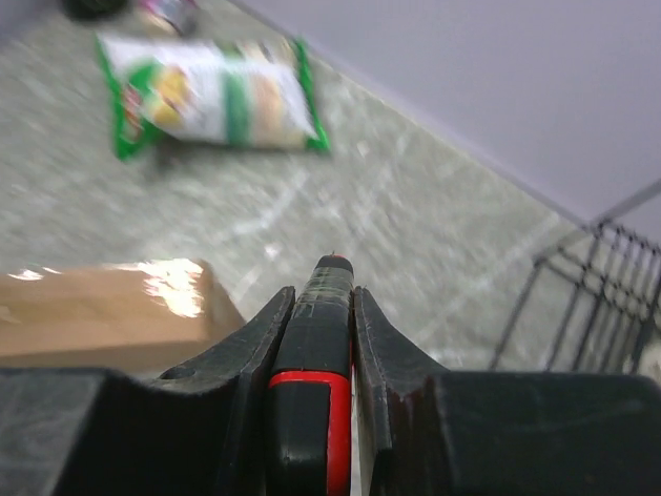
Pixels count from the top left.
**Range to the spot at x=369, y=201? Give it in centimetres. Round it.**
55 cm from the camera.

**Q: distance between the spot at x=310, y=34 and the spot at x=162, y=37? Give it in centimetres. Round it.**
22 cm or so.

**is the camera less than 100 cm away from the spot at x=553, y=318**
yes

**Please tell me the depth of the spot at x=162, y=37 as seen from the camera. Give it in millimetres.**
593 mm, roughly.

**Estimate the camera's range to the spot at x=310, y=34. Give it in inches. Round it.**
The spot at x=310, y=34 sits about 25 in away.

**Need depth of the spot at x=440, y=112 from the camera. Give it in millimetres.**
It's roughly 585 mm from the lens.

